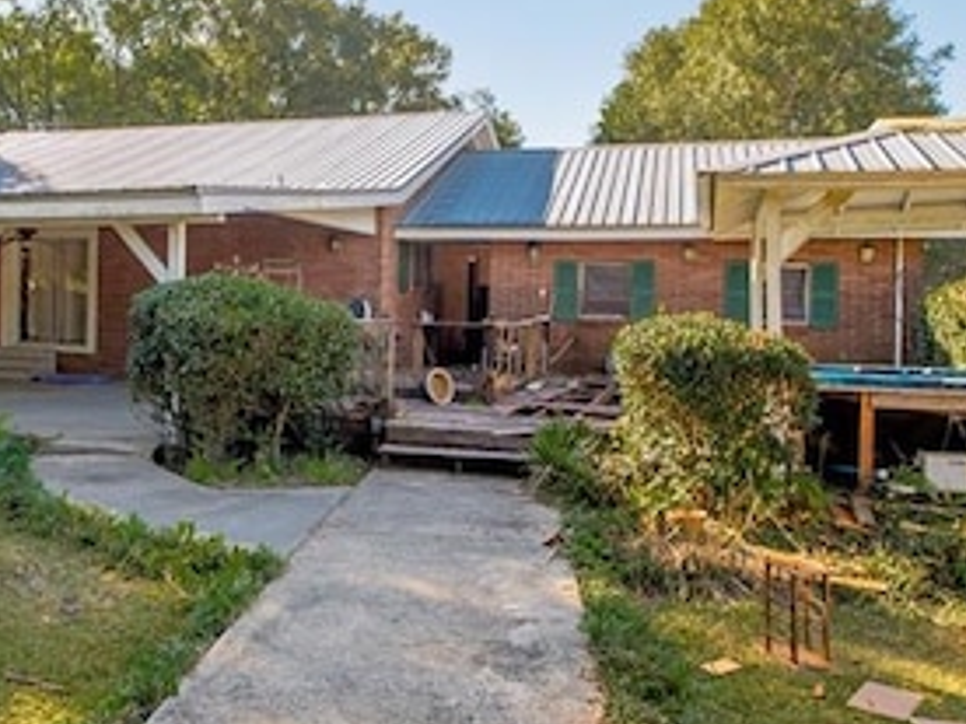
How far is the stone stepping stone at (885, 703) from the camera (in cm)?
419.9
